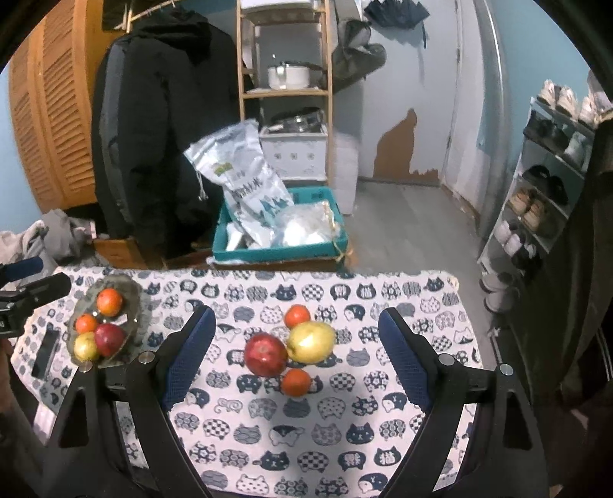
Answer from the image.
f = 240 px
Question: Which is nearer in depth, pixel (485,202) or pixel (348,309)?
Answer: Pixel (348,309) is closest.

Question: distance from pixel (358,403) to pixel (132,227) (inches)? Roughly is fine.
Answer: About 33 inches, straight-line.

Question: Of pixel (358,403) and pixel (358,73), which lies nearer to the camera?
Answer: It's pixel (358,403).

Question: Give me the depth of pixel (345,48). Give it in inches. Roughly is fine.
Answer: It's about 22 inches away.

